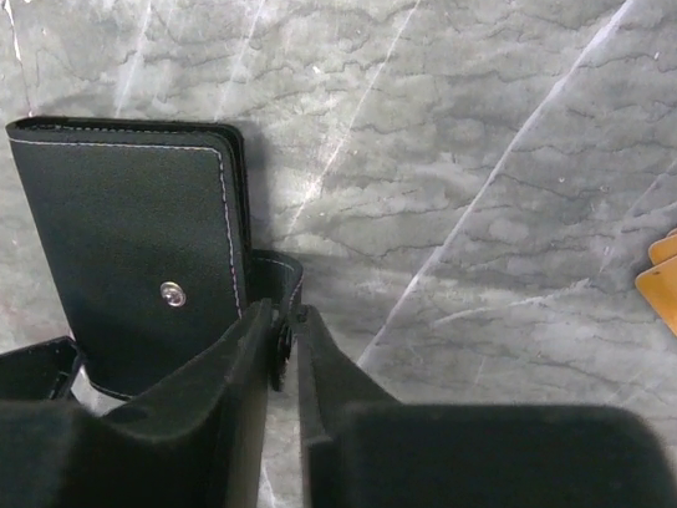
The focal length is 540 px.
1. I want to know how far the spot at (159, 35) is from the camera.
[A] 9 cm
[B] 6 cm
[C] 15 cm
[C] 15 cm
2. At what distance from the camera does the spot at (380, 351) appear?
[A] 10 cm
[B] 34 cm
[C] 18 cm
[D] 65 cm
[C] 18 cm
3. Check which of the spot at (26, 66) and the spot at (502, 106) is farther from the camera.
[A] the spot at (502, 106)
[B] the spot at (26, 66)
[B] the spot at (26, 66)
